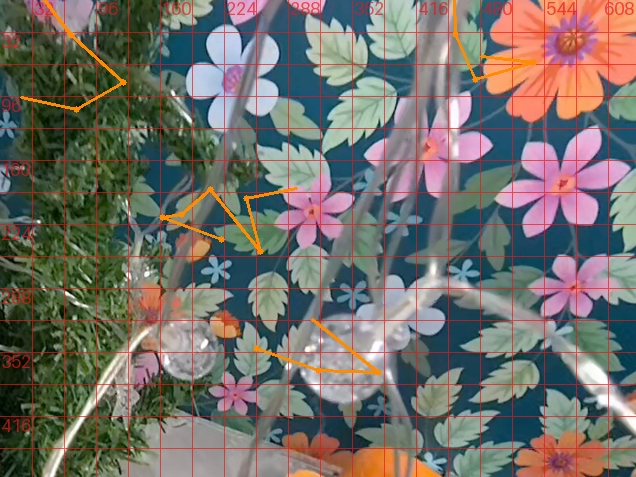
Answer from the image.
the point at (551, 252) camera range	708 mm
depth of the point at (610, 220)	696 mm
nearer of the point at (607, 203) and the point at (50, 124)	The point at (50, 124)
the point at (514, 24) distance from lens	621 mm
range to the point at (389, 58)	623 mm
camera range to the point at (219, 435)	693 mm
